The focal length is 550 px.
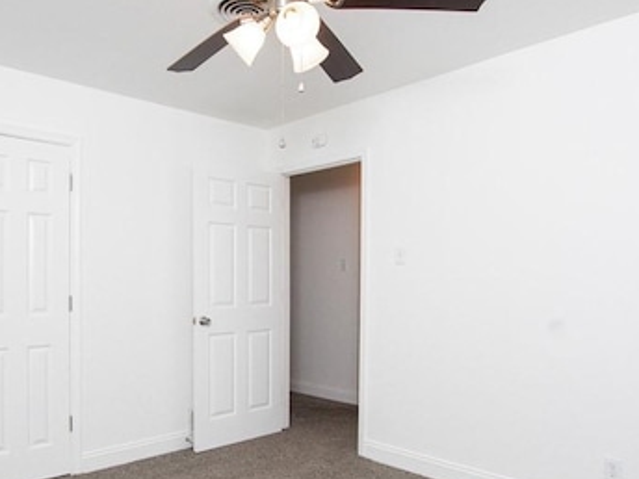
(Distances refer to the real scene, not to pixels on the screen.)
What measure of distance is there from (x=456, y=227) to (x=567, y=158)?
0.70m

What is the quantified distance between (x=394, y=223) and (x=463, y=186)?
52cm

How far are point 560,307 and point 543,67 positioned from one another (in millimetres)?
1271

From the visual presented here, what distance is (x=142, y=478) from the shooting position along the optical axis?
3.20 m

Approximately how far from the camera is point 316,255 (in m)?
5.83

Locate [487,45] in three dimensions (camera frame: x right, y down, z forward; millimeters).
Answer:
(876, -1024, 3127)

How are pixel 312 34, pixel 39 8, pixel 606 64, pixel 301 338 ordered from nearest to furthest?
pixel 312 34 → pixel 39 8 → pixel 606 64 → pixel 301 338

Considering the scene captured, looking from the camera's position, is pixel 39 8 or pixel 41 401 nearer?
pixel 39 8

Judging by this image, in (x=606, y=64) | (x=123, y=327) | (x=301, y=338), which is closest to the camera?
(x=606, y=64)

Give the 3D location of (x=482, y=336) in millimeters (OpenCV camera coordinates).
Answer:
(928, 575, 3285)

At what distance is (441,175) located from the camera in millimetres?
3534

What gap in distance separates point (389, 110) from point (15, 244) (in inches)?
99.5

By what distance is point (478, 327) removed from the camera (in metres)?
3.30

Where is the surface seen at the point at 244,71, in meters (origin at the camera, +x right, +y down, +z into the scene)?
(-0.46, -1.00, 3.32)

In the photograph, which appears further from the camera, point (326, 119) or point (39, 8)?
point (326, 119)

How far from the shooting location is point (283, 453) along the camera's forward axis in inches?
147

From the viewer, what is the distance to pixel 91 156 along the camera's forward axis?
11.4 feet

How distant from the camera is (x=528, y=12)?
2.77 metres

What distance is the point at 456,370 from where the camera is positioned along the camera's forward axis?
338cm

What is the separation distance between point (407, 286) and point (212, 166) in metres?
1.63

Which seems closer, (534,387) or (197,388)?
(534,387)

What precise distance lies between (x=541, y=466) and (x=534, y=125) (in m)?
1.84

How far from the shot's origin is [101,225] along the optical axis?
3483mm
